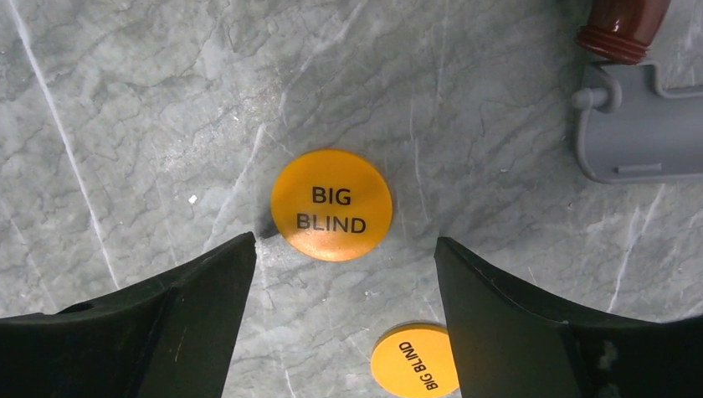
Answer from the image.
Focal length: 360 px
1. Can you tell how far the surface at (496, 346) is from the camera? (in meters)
0.082 meters
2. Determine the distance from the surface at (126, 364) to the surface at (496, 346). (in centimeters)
7.6 centimeters
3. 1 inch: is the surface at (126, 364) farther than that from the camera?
Yes
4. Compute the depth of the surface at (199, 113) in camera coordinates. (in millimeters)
138 millimeters
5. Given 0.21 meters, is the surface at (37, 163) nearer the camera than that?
Yes
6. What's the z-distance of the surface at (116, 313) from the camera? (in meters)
0.068 meters
